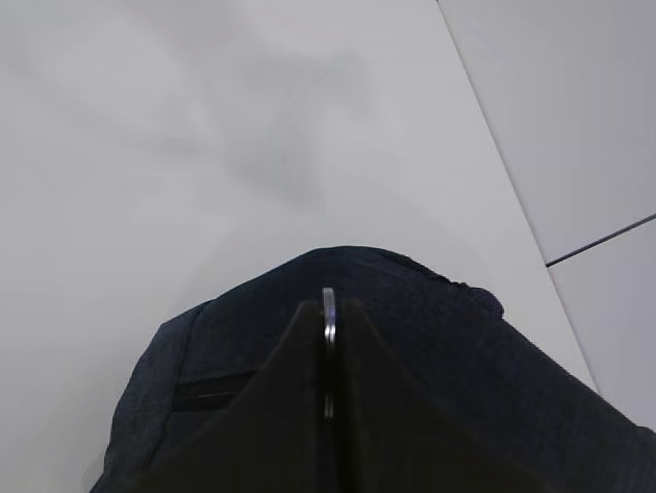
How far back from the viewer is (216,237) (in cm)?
40.2

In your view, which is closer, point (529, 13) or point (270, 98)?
point (270, 98)

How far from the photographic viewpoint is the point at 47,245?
1.105 feet

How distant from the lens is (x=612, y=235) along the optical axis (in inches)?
21.50

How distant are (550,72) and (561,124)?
2.61 inches

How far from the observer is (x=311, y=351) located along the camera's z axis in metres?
0.09

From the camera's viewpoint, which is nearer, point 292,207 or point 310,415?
point 310,415

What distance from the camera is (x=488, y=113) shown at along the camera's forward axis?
2.239 feet

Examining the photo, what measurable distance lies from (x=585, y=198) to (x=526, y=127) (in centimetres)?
12.1

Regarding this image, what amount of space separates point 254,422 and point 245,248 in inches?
13.52

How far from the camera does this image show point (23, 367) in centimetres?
30.1

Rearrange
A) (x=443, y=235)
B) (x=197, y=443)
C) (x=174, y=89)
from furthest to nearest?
(x=443, y=235)
(x=174, y=89)
(x=197, y=443)

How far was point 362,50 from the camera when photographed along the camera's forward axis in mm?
624

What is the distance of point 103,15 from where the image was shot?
447 millimetres

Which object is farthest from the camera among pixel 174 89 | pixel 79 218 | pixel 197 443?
pixel 174 89

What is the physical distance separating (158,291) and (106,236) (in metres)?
0.05

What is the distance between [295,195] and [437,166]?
21.0cm

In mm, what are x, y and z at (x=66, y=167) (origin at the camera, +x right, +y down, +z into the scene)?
(-186, -57, 366)

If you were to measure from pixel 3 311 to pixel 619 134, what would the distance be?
57.1cm

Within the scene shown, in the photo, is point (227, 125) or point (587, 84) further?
point (587, 84)

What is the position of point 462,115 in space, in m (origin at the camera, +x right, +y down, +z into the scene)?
(0.178, -0.173, 0.668)

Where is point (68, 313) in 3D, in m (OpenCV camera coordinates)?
(-0.162, 0.041, 0.325)

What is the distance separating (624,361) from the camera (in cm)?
53.8
